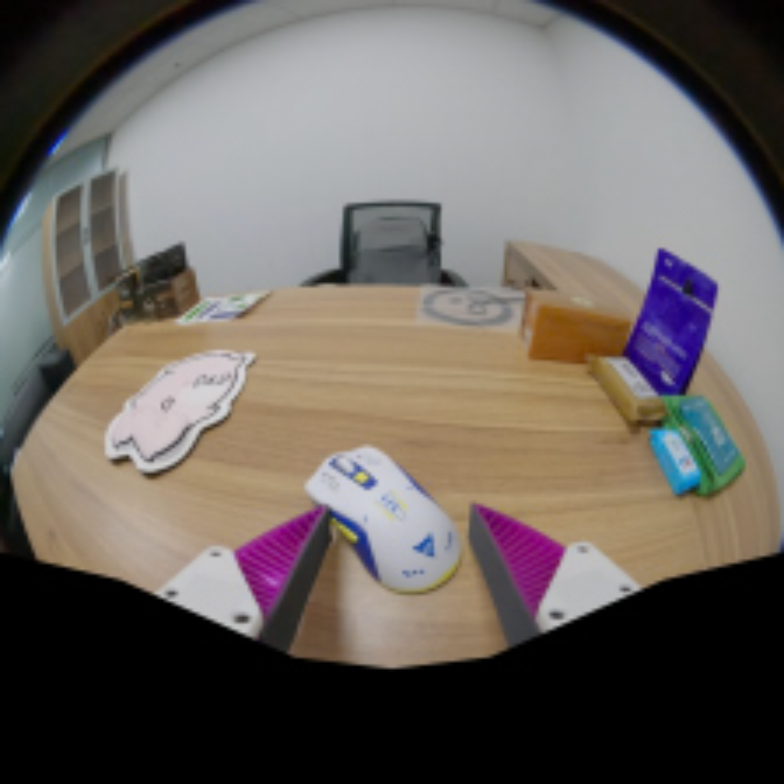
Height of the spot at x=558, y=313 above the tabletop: 2.6 inches
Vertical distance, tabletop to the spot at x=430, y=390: 0.0 inches
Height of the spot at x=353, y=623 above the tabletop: 0.0 inches
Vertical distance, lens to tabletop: 7.7 inches
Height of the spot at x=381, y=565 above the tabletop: 0.7 inches
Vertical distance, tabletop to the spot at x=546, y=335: 1.4 inches
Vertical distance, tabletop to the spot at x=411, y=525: 1.2 inches
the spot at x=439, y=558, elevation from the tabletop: 0.6 inches
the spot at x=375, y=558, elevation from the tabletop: 0.8 inches
